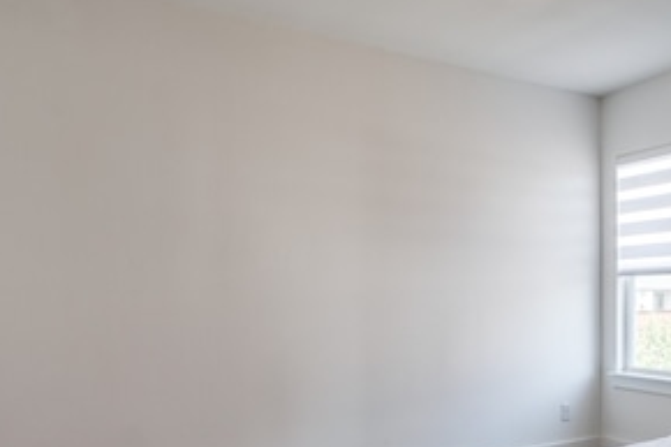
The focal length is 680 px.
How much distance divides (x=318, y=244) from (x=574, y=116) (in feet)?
6.78

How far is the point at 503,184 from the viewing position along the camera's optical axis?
4349 millimetres

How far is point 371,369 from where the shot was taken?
155 inches

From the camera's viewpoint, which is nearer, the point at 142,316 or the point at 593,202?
the point at 142,316

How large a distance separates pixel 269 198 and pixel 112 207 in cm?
74

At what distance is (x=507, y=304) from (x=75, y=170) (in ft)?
8.19

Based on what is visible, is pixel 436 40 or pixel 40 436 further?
pixel 436 40

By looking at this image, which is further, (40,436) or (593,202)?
(593,202)

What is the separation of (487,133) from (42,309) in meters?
2.62

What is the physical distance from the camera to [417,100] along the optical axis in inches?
165

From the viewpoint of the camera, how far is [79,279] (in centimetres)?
347

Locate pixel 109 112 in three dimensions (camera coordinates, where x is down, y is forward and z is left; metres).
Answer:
(-0.49, 3.59, 1.00)

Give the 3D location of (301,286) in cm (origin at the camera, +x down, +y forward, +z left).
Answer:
(35, 383, 16)

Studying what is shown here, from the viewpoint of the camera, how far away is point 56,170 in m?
3.49

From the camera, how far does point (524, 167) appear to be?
441 cm

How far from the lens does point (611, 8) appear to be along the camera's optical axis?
3.29 metres

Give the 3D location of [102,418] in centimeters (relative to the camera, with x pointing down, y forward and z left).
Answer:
(93, 344, 105)

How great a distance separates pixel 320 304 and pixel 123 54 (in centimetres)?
153

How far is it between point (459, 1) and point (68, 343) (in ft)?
7.99

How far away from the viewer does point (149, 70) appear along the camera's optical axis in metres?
3.68

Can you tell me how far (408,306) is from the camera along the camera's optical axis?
13.3ft
